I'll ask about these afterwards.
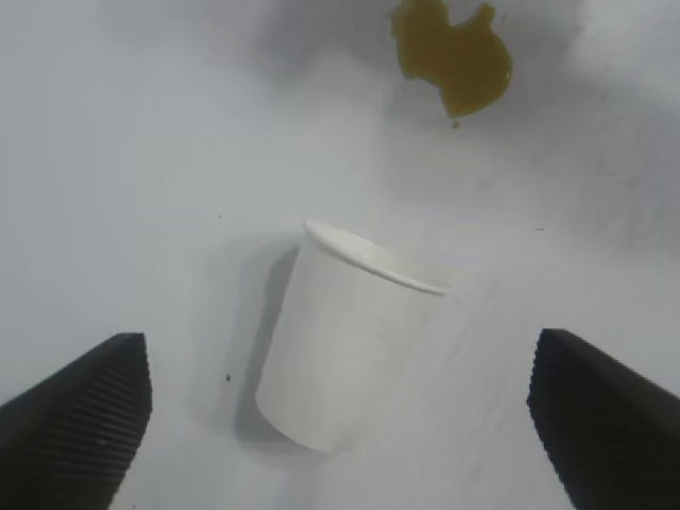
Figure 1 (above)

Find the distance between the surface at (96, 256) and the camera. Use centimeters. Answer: approximately 28.1 centimetres
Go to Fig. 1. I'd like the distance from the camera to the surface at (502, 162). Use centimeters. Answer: approximately 28.0 centimetres
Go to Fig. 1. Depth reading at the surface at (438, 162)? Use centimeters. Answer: approximately 28.1 centimetres
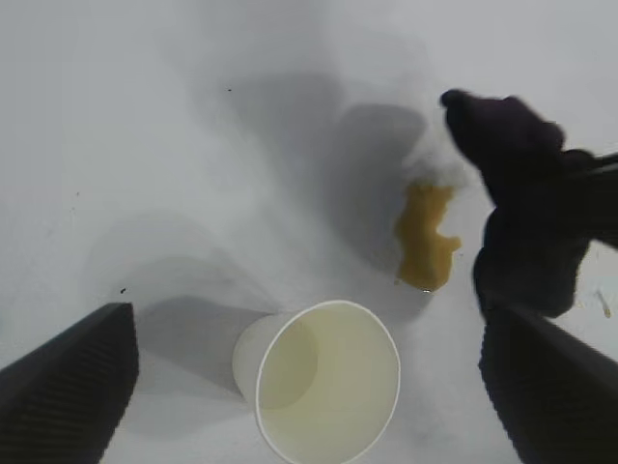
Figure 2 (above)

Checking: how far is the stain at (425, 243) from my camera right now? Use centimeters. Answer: approximately 35.9 centimetres
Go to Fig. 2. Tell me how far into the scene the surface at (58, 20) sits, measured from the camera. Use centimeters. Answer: approximately 28.0 centimetres
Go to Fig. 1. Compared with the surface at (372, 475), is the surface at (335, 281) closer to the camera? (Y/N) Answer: Y
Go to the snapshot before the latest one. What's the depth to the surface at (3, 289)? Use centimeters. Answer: approximately 28.2 centimetres
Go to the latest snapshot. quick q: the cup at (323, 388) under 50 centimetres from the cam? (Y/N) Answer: Y
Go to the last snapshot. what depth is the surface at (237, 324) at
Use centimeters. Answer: approximately 30.0 centimetres
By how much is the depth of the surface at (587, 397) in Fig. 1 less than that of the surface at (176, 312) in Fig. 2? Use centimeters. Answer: 18.5 centimetres
